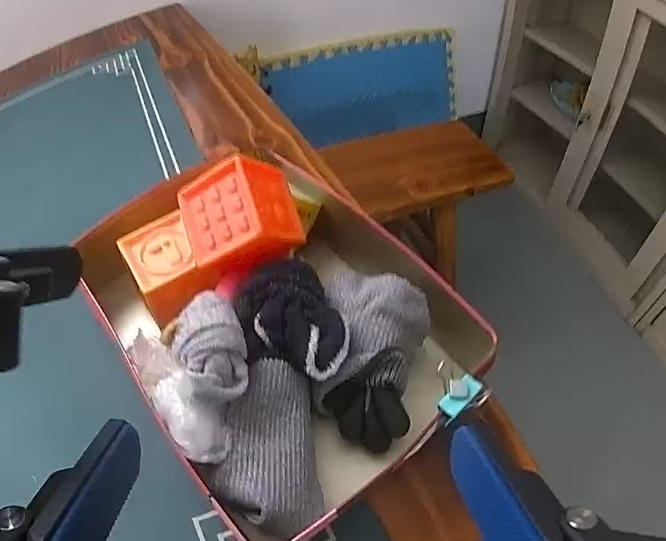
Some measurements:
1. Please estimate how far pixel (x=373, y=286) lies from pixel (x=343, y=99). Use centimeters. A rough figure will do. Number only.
98
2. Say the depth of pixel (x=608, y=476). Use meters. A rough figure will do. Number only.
0.92
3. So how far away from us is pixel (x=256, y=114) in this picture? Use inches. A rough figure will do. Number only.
19
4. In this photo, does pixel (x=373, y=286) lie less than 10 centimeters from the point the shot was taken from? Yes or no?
No.
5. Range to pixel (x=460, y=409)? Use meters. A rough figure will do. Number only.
0.22
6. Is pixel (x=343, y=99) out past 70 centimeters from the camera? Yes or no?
Yes.
